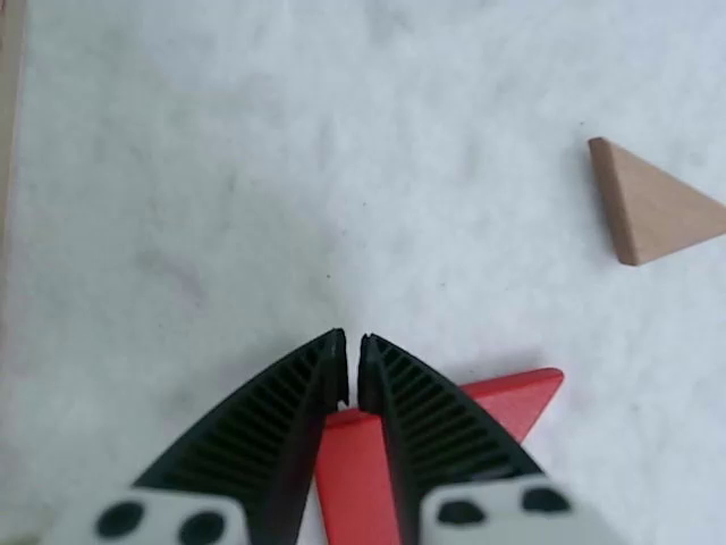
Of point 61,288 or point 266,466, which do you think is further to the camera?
point 61,288

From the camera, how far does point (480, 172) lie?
130 mm

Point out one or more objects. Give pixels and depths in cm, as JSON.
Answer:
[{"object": "small unpainted wooden triangle", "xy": [652, 204], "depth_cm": 12.7}]

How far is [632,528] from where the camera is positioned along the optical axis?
143mm

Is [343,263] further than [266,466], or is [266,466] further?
[343,263]

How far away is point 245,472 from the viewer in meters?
0.085

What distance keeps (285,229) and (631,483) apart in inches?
4.59

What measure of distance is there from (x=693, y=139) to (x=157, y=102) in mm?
136

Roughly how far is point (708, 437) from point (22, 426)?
180 millimetres

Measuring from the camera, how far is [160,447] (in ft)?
0.420

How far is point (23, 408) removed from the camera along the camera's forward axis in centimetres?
12.4

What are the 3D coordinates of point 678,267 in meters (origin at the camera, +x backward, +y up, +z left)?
(-0.138, 0.001, -0.081)

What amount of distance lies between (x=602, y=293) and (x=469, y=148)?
53 mm

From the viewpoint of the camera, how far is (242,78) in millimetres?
123

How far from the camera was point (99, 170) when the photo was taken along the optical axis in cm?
12.1

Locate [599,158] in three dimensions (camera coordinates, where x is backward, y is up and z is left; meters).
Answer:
(-0.130, 0.029, -0.057)

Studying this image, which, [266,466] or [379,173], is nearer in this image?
[266,466]

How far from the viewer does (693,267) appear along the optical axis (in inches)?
5.43
